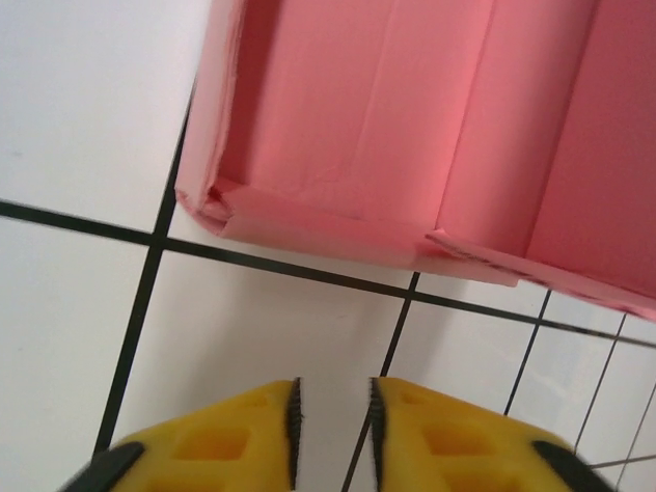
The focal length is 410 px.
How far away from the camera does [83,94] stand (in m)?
0.10

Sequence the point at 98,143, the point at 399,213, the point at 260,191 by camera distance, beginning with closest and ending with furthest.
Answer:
the point at 98,143 < the point at 260,191 < the point at 399,213

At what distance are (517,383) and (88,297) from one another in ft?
0.71

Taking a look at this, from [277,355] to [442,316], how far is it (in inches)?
3.11

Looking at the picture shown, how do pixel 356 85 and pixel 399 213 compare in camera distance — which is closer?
pixel 356 85

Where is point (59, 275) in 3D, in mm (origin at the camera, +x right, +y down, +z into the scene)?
(-69, 8, 104)

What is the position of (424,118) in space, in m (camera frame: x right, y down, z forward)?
(0.035, -0.046, 0.148)

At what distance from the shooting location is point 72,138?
99 millimetres

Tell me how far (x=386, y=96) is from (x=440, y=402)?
3.99 inches

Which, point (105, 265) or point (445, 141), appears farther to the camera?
point (445, 141)

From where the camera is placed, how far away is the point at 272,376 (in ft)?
0.47

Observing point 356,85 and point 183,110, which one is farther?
point 356,85

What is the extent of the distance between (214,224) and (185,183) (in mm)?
15

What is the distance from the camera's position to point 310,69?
4.84 inches

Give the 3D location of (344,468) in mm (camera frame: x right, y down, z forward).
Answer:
(7, 94, 172)

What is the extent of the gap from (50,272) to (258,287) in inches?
2.26

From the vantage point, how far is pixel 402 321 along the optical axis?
0.558ft

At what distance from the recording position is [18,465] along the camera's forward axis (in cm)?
10.8

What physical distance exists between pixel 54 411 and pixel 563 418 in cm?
28.3

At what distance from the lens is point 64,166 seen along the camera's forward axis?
9.9 cm

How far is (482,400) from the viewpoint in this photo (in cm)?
21.2

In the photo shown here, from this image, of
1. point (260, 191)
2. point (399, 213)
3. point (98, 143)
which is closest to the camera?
point (98, 143)

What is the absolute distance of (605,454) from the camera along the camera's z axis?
0.31 meters
